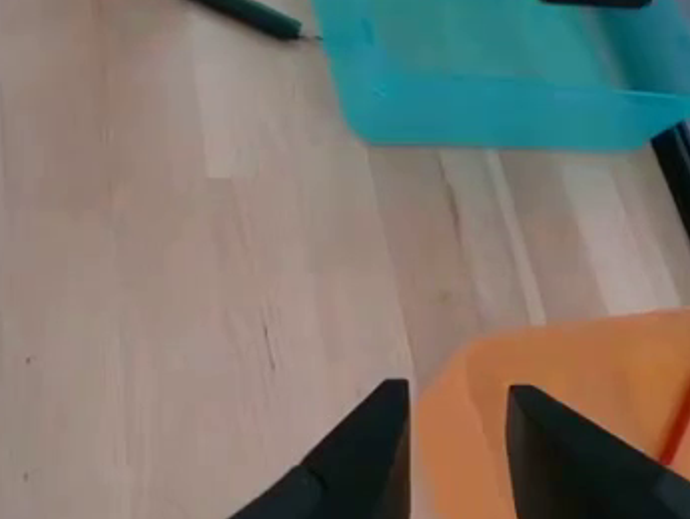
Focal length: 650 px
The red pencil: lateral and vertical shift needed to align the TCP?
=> Shift 16.5 centimeters to the right and 14.4 centimeters down.
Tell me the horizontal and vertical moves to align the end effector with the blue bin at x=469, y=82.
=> It needs 3.2 centimeters to the right and 4.8 centimeters up.
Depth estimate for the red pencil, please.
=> 39.2 centimeters, roughly.
